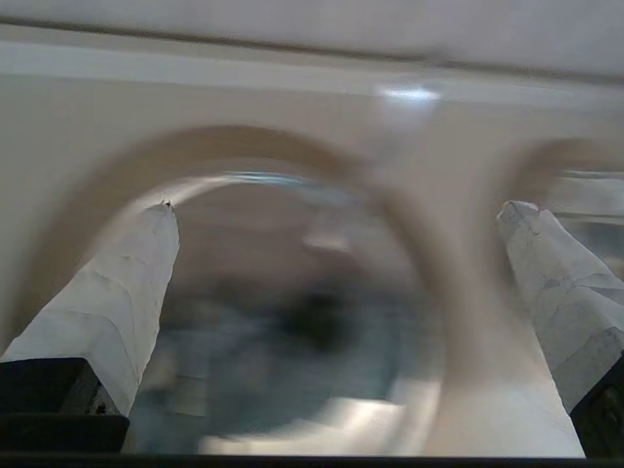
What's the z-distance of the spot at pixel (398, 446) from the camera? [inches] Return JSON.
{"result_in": 11.6}

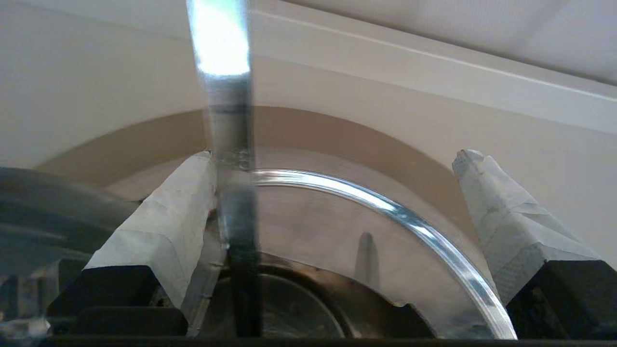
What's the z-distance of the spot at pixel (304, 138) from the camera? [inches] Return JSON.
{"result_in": 6.9}

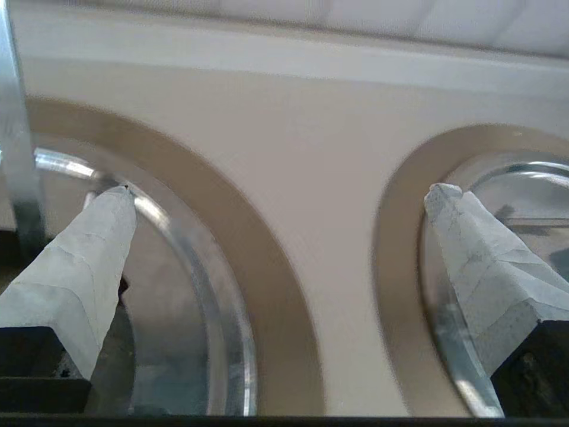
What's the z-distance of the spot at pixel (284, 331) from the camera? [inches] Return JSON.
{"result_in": 7.6}

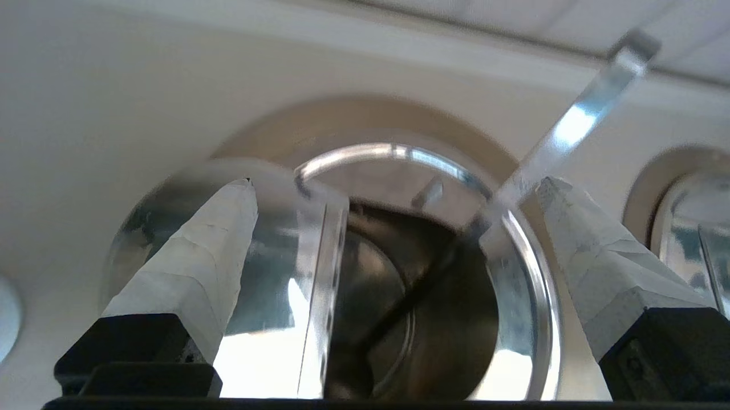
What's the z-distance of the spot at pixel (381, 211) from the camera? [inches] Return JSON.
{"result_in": 10.2}

